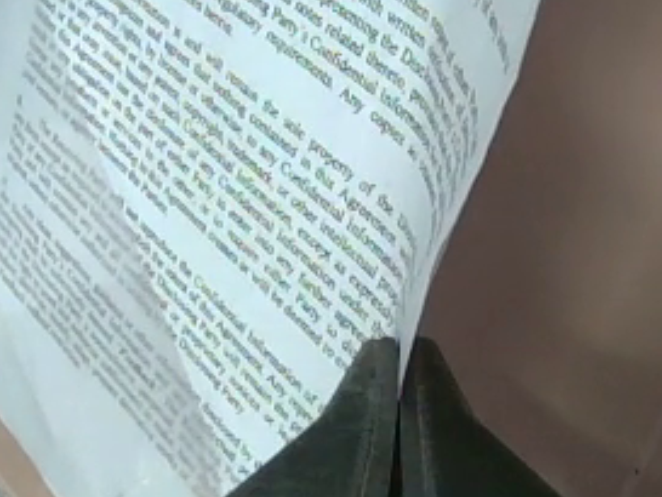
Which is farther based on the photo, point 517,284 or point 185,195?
point 185,195

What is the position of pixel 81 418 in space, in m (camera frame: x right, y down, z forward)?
(-0.067, 0.046, 0.263)

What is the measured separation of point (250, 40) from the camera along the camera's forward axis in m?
0.191

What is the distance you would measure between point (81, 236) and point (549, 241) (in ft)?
0.453

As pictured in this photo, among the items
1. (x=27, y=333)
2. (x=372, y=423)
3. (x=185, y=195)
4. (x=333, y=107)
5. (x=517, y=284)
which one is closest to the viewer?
(x=372, y=423)

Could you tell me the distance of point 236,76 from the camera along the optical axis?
0.644 feet

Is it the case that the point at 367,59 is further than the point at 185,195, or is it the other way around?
the point at 185,195

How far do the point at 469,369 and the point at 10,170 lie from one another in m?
0.158

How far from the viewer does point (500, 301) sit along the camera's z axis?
159 mm

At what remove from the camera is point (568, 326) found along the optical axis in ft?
0.494

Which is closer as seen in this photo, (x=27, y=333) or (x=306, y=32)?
(x=306, y=32)

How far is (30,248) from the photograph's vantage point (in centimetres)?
26.8

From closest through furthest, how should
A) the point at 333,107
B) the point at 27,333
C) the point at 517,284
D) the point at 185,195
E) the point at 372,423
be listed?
the point at 372,423, the point at 517,284, the point at 333,107, the point at 185,195, the point at 27,333

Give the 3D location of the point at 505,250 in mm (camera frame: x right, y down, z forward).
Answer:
(29, 0, 157)

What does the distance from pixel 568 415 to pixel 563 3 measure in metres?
0.066

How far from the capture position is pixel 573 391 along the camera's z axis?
0.152m

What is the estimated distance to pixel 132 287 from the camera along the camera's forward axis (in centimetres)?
23.5

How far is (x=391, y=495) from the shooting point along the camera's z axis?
90mm

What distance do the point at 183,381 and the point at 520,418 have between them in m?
0.094

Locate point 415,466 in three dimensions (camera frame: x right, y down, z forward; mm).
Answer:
(8, 21, 93)

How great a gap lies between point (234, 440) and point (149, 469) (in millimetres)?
38

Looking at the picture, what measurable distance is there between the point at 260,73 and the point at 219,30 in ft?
0.050

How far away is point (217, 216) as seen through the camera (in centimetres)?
20.7
